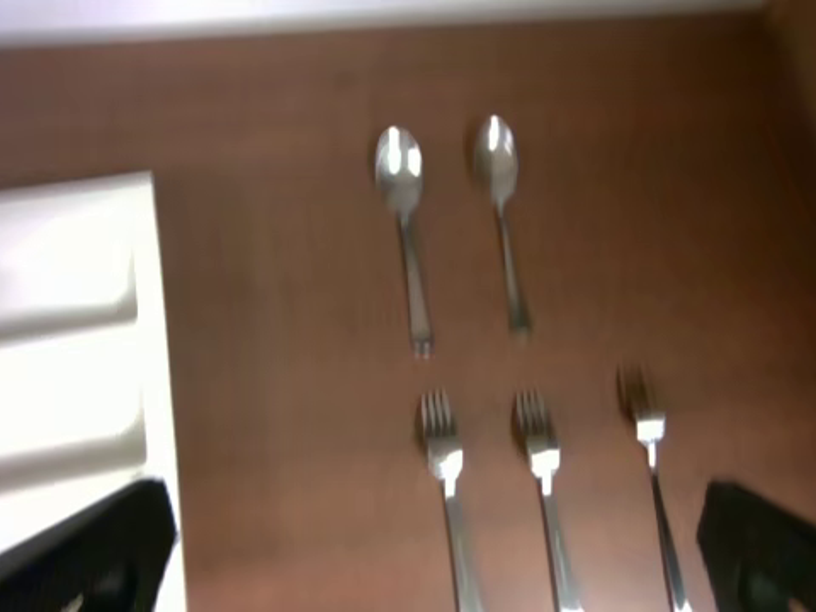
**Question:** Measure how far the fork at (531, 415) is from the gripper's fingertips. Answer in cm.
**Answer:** 36.6 cm

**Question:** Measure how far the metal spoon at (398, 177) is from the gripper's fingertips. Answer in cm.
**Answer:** 41.4 cm

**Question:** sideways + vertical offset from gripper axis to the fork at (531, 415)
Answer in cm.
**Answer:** right 8.0 cm, then down 19.7 cm

